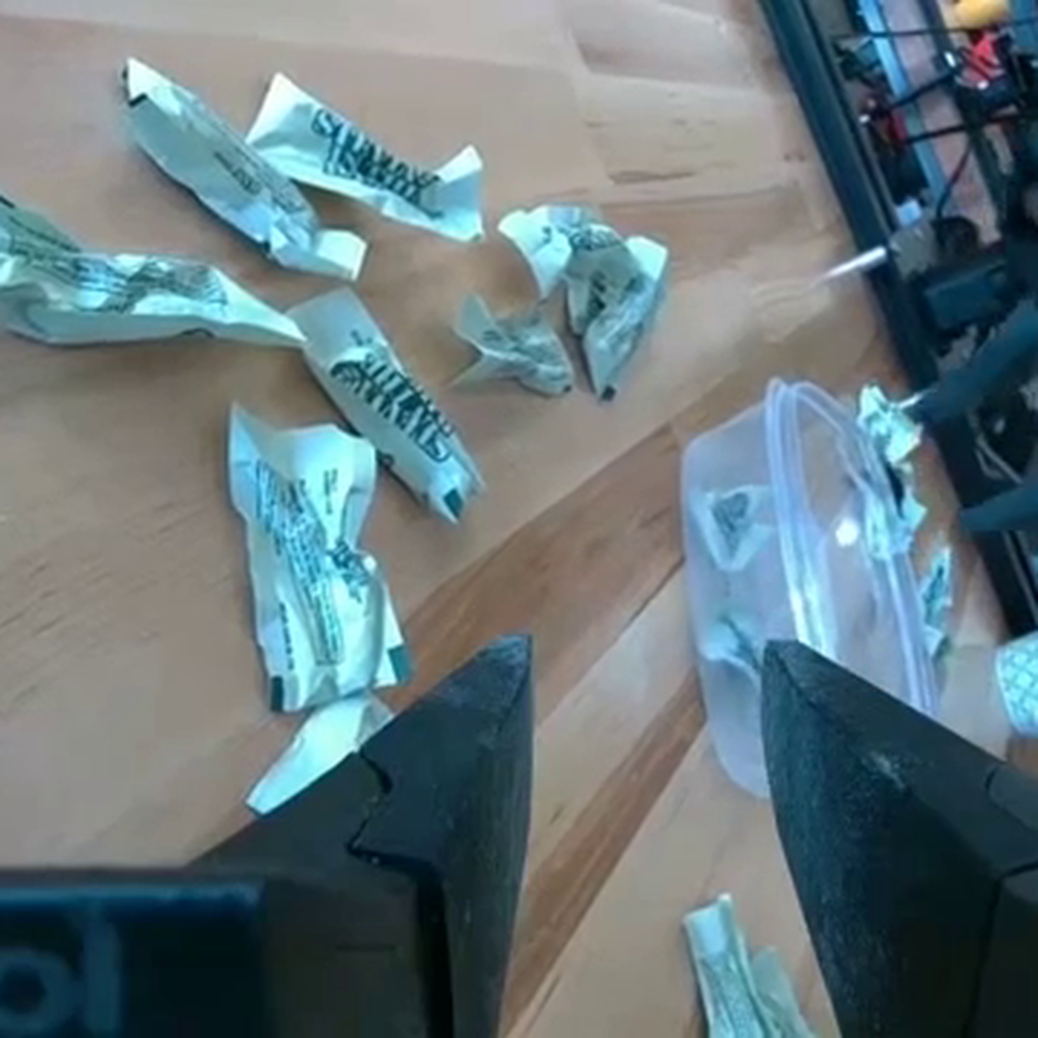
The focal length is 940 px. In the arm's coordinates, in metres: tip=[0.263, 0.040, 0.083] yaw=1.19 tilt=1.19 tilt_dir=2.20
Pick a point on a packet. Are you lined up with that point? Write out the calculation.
Packet: pixel (301, 471)
Where the gripper would land if lowered straight down: (205, 812)
Offset right in the picture ≈ 0.001 m
Offset up in the picture ≈ 0.067 m
Picture right, in the arm's axes = (cos(yaw), sin(yaw)) = (cos(1.19), sin(1.19)) = (0.372, 0.928)
Picture up, in the arm's axes = (-sin(yaw), cos(yaw)) = (-0.928, 0.372)
Move = offset right × picture right + offset up × picture up = 0.001 × (0.372, 0.928) + 0.067 × (-0.928, 0.372) = (-0.062, 0.026) m
Target = tip + move = (0.263, 0.040) + (-0.062, 0.026) = (0.201, 0.066) m
Distance to move = √((-0.062)² + 0.026²) = 0.067 m
Lined up (within 0.02 m)? 0.067 ≥ 0.02, so no
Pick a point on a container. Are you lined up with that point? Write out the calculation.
Container: pixel (794, 546)
Where the gripper would land if lowered straight down: (205, 812)
Offset right in the picture ≈ 0.149 m
Offset up in the picture ≈ 0.105 m
Picture right, in the arm's axes = (cos(yaw), sin(yaw)) = (cos(1.19), sin(1.19)) = (0.372, 0.928)
Picture up, in the arm's axes = (-sin(yaw), cos(yaw)) = (-0.928, 0.372)
Move = offset right × picture right + offset up × picture up = 0.149 × (0.372, 0.928) + 0.105 × (-0.928, 0.372) = (-0.042, 0.177) m
Target = tip + move = (0.263, 0.040) + (-0.042, 0.177) = (0.221, 0.217) m
Distance to move = √((-0.042)² + 0.177²) = 0.182 m
Lined up (within 0.02 m)? 0.182 ≥ 0.02, so no
